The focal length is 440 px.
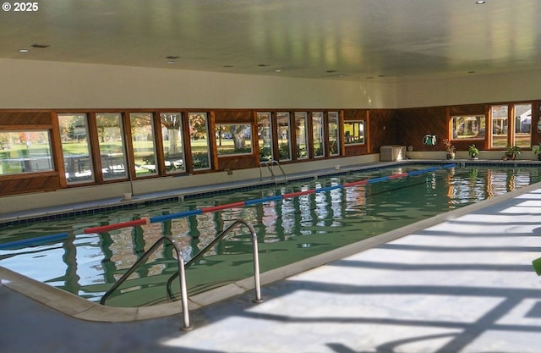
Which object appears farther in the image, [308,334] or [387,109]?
[387,109]

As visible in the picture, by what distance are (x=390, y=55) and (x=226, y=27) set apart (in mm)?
5022

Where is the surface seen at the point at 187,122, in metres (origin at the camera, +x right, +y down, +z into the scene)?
(-2.25, -1.46, 11.80)

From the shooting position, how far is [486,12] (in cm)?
652

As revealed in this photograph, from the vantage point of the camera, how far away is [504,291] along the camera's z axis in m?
3.35

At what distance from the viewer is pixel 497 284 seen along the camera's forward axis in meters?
3.52

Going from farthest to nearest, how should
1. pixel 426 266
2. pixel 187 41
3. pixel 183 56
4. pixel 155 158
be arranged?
pixel 155 158 > pixel 183 56 > pixel 187 41 > pixel 426 266

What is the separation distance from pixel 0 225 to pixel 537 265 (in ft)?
29.6

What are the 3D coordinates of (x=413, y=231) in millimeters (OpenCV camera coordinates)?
(1743, 668, 5312)

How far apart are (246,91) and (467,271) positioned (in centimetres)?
1007

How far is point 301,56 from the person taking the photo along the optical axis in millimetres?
9875

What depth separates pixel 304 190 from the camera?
11.0 metres

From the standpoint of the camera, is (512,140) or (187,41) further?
(512,140)

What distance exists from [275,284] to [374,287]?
83 cm

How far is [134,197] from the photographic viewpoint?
10.1m

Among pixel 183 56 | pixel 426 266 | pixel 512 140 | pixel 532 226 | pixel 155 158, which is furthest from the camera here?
pixel 512 140

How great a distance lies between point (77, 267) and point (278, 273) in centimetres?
292

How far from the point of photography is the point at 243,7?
5.66 m

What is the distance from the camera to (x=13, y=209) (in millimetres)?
9031

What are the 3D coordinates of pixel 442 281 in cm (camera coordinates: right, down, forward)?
(143, 87, 363)

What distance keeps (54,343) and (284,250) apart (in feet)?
10.5

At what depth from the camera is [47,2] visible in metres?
5.07

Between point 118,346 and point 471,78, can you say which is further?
point 471,78
